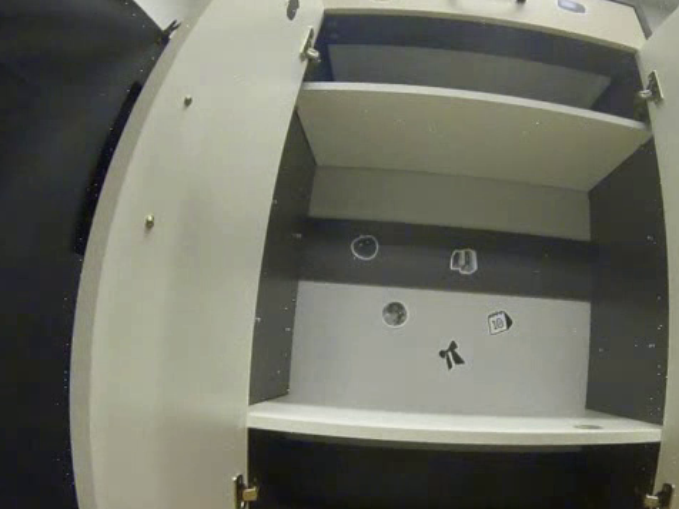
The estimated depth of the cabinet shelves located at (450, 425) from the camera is 41.1 centimeters.
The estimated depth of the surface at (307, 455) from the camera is 61.4 centimeters.
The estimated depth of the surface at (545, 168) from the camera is 65.8 centimeters.
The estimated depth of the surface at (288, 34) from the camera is 46.4 centimeters.
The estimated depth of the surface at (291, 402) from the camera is 61.2 centimeters.
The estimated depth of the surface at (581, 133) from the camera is 54.1 centimeters.
